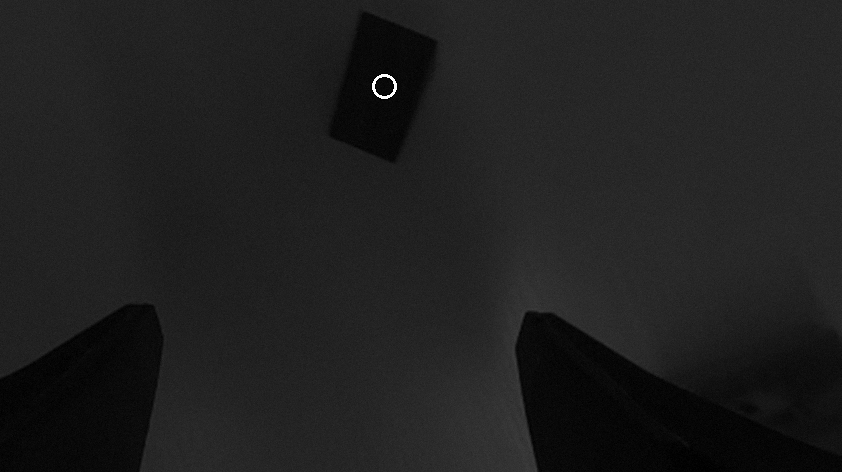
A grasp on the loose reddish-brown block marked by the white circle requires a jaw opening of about 0.030 m.
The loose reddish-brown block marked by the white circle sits 0.290 m from the camera.
